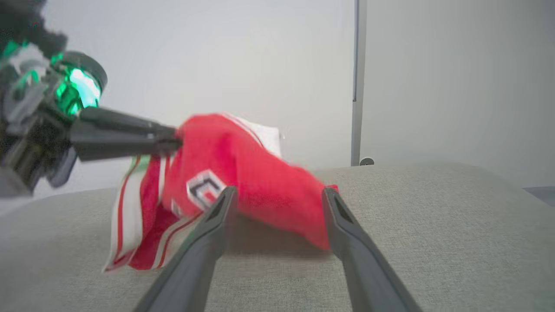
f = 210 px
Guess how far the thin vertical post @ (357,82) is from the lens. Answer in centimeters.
approx. 55.0 centimeters
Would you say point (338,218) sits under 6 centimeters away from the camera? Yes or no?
no
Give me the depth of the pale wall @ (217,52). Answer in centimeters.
approx. 53.5 centimeters
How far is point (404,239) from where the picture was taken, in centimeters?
approx. 24.1 centimeters
